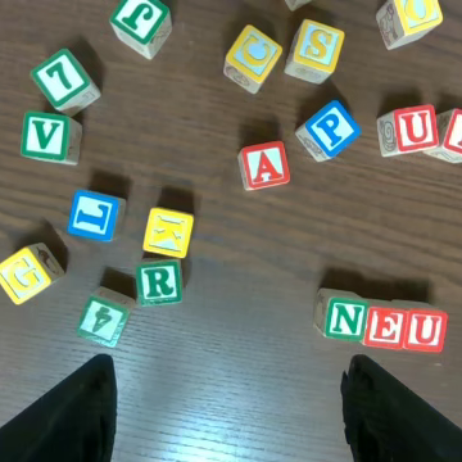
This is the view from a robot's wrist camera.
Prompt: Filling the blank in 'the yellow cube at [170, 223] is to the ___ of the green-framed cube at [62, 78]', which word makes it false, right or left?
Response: Left

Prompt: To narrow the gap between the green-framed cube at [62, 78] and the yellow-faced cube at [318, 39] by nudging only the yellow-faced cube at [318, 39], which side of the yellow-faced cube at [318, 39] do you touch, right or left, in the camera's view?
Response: Right

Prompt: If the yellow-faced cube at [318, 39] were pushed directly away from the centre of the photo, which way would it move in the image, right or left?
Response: Right

